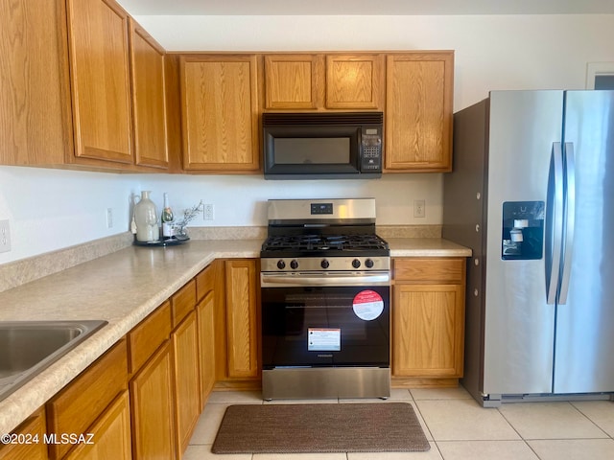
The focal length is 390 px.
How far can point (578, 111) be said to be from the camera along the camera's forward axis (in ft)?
6.77

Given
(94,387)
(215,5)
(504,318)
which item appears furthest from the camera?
(215,5)

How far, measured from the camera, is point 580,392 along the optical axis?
87.2 inches

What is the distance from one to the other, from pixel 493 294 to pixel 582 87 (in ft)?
5.86

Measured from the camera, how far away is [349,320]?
231 centimetres

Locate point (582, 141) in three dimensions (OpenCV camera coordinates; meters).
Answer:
(1.47, -0.47, 2.07)

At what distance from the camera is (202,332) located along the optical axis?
2.08 metres

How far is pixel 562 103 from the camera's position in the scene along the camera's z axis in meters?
2.06

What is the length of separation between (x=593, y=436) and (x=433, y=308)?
3.25ft

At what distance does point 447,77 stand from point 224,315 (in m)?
2.05

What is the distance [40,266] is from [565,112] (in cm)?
267

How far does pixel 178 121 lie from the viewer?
2516 millimetres

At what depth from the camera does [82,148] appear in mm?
1451

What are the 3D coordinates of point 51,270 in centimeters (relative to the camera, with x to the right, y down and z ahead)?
(-115, 18, 175)

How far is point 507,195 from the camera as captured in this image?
2107 millimetres

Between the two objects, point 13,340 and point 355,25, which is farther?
point 355,25

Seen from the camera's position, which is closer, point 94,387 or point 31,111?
point 94,387

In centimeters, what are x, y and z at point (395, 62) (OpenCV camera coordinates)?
(56, -106, 247)

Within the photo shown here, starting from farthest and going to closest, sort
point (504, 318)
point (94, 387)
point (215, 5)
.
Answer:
point (215, 5), point (504, 318), point (94, 387)

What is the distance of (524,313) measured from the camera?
7.12 feet

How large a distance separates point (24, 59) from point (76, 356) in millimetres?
1008

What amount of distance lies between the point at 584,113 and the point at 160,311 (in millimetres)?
2308

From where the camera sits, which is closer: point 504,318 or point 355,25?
point 504,318
